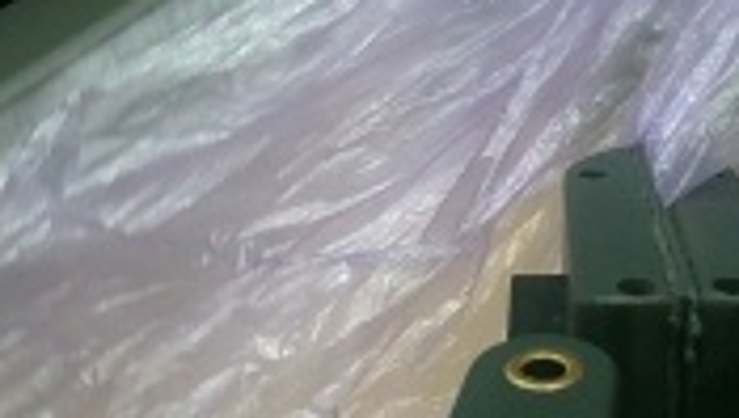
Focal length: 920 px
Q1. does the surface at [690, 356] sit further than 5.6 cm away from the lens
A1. yes

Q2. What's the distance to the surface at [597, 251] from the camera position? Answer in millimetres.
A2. Roughly 91 mm.

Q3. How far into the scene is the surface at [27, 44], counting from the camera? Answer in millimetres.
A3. Roughly 1952 mm.

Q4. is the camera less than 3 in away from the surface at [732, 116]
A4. no

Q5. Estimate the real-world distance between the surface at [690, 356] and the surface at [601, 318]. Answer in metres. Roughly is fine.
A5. I'd say 0.01 m.

